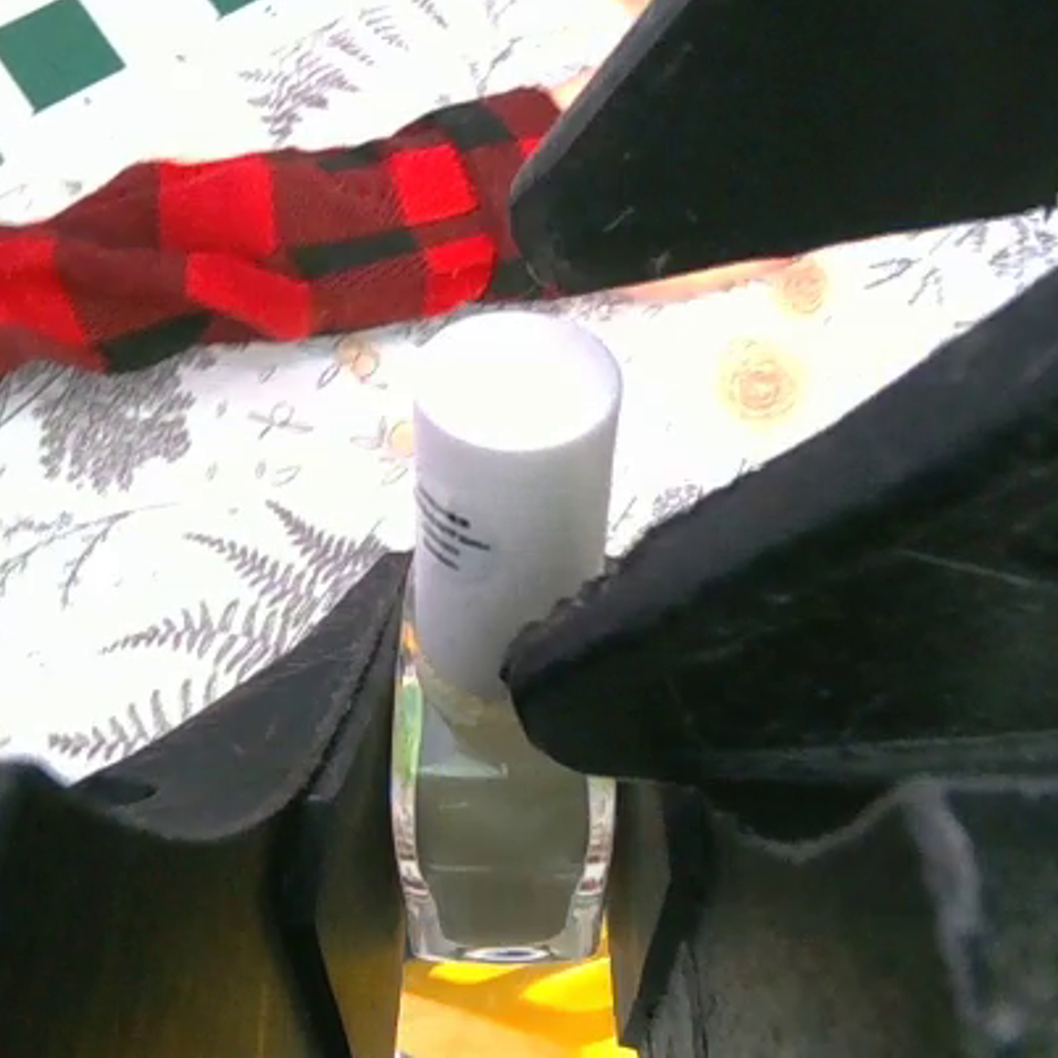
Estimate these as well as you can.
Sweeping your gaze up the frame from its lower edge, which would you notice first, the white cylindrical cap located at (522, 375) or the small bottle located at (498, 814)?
the small bottle
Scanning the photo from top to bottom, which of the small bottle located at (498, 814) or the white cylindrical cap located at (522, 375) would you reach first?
the white cylindrical cap
